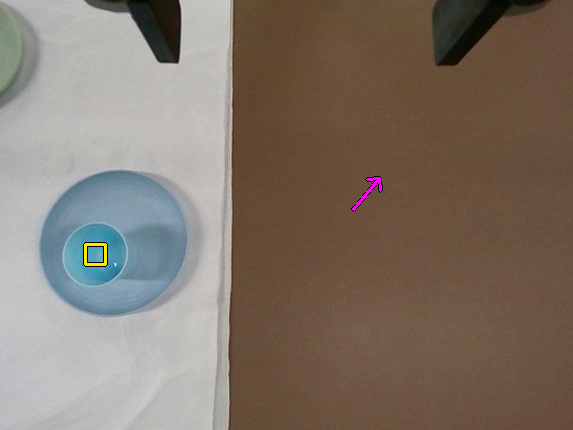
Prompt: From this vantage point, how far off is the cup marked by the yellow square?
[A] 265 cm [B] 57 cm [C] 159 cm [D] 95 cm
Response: B

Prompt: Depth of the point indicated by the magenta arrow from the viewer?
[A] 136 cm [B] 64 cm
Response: B

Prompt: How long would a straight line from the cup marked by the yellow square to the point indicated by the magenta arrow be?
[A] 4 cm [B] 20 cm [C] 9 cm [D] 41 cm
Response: D

